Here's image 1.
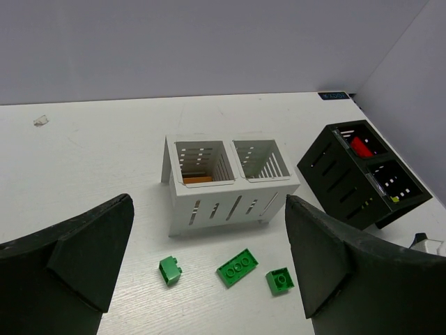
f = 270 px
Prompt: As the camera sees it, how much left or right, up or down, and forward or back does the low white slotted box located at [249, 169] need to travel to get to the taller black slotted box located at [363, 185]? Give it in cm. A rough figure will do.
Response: Right by 19 cm, then down by 3 cm, then back by 5 cm

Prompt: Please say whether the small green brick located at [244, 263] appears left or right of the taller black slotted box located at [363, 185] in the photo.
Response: Left

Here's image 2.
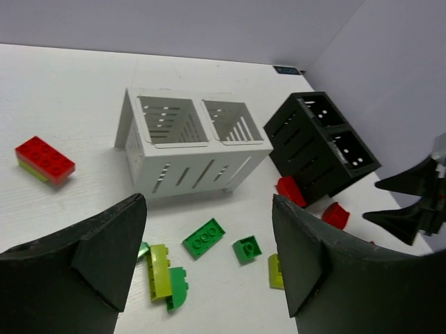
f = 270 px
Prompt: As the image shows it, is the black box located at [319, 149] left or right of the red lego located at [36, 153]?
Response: Right

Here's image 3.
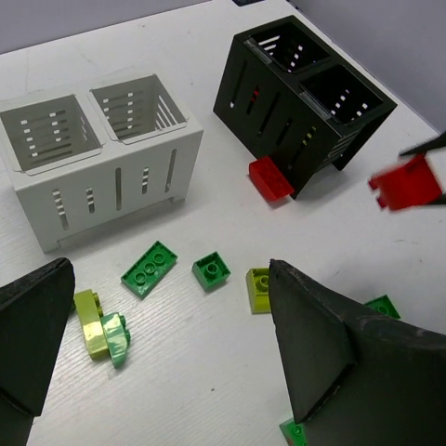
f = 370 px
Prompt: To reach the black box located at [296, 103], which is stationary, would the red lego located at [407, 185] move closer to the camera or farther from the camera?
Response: Farther

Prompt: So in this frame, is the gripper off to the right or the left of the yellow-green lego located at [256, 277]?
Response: Left

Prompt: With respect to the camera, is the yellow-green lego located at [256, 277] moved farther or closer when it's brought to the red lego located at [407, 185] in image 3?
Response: Closer

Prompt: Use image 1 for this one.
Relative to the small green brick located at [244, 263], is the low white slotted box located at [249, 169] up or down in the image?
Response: Up

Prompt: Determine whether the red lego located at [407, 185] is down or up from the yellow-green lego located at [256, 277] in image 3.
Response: Up

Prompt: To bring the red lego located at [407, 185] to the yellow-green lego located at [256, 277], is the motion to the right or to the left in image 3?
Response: Left

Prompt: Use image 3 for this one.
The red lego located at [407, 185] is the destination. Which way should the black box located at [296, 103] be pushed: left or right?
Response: Right

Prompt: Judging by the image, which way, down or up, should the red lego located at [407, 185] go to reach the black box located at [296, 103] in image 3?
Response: Up

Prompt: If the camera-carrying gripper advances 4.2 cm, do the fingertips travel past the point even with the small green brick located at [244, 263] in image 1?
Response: No

